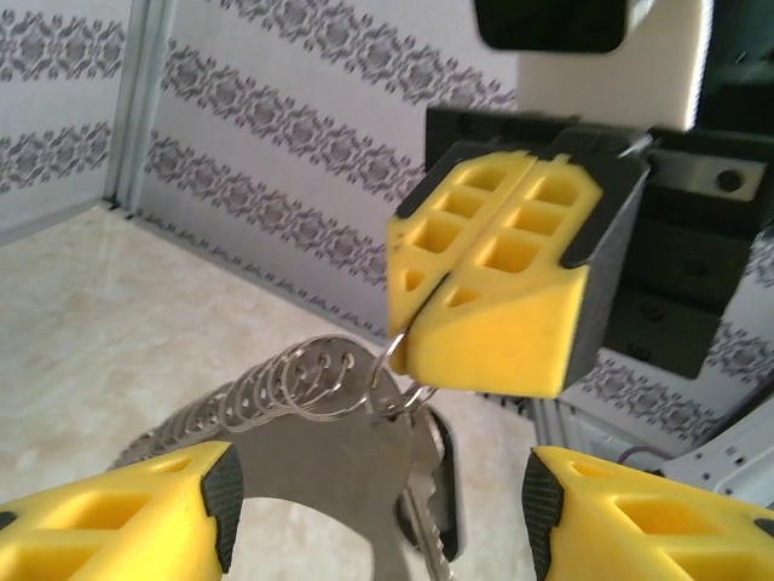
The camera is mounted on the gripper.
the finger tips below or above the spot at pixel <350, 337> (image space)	Below.
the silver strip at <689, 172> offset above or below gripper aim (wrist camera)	Up: 45mm.
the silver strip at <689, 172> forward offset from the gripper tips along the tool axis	62mm.
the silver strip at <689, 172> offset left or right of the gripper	Right: 84mm.
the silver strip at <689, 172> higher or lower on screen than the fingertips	Higher.
